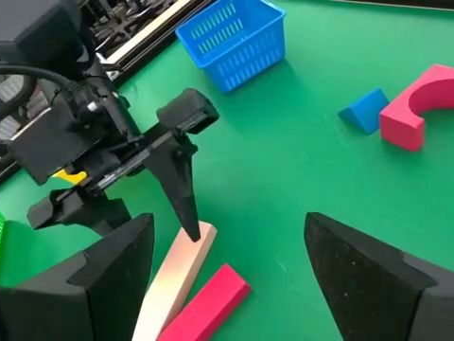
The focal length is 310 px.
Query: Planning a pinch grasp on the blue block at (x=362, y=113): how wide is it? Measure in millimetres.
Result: approx. 34 mm
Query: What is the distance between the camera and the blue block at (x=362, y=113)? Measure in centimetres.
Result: approx. 26.4 cm
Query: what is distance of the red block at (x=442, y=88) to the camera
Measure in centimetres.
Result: approx. 23.1 cm
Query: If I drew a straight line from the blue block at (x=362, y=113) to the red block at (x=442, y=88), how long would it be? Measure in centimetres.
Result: approx. 5.6 cm
